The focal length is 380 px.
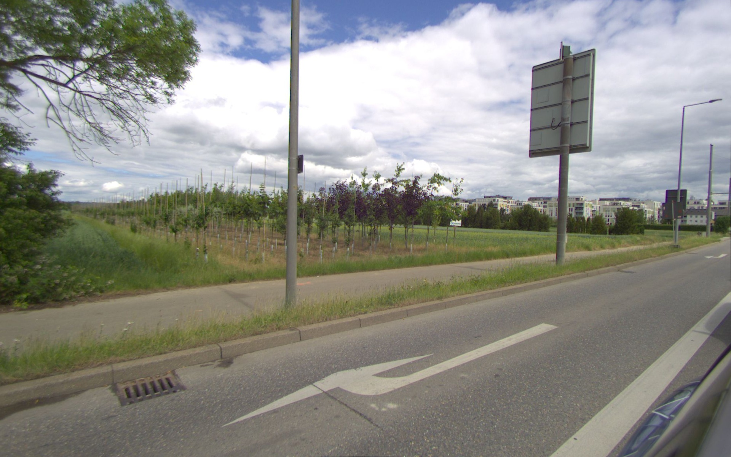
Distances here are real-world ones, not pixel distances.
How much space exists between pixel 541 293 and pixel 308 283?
257 inches

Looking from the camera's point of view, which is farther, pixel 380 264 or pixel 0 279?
pixel 380 264

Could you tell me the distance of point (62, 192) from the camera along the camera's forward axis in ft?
29.3

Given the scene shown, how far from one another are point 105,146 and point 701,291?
15.5 metres

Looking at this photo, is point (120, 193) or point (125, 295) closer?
point (125, 295)

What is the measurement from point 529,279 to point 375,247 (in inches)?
723

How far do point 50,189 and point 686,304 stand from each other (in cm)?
1402

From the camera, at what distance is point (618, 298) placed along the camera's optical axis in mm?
7703

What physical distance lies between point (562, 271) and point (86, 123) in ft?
45.8

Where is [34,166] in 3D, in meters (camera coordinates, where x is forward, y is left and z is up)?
(8.74, 7.54, 1.27)

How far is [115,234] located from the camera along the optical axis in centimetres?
2425

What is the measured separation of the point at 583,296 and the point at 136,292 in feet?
34.2

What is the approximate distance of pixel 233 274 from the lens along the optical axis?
11.9 meters

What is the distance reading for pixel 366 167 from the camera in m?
32.0

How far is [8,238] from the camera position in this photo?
25.6 ft

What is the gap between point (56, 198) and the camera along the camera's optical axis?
9238 millimetres

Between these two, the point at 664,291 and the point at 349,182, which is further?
the point at 349,182

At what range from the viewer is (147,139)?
8708 millimetres

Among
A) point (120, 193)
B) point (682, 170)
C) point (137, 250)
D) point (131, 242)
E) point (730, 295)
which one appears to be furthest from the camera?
point (120, 193)

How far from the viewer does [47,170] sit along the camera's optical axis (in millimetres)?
8202

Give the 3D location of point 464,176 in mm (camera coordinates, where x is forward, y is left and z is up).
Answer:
(24670, -6761, 3023)

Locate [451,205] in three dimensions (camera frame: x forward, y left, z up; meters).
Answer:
(26.34, -6.31, 1.25)

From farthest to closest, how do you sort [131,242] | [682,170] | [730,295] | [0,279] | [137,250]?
[682,170] > [131,242] > [137,250] > [730,295] > [0,279]
